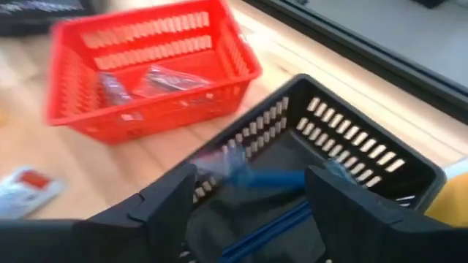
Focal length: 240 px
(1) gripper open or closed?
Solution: Open, fingers apart
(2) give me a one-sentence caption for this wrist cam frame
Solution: A gripper reaches into a black slotted basket holding blue items, with a red basket behind it on a wooden surface.
(3) Give me the in-plane correction for aiming the gripper at the point at <274, 179>. Round it.
Solution: 2 centimeters right and 4 centimeters down
(4) If the hand keeps moving straight where it points, how far until the fingertips are level with the point at <274, 179>? Round it.
Solution: 6 centimeters
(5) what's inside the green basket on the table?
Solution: The basket isn't green, it's red, and it holds what look like a few clear plastic-wrapped items.
